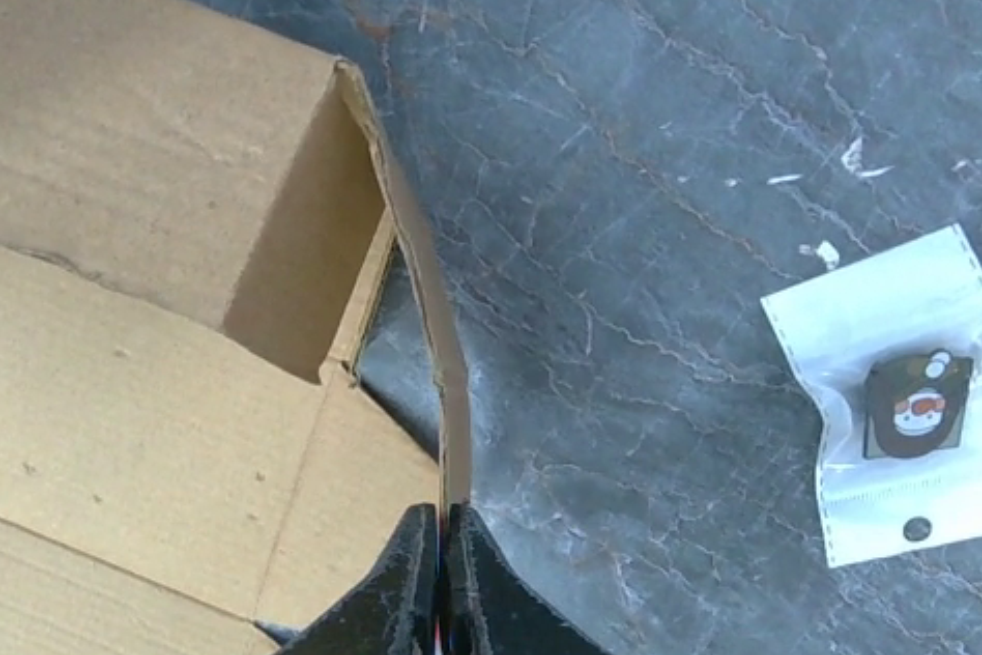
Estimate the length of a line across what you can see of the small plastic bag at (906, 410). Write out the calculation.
Physical size ≈ 8.3 cm
Opposite edges: (869, 260), (940, 544)
Apparent size = √((940 - 869)² + (544 - 260)²) = 293 px
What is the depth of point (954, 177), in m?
0.204
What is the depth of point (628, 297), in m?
0.221
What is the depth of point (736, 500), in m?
0.230
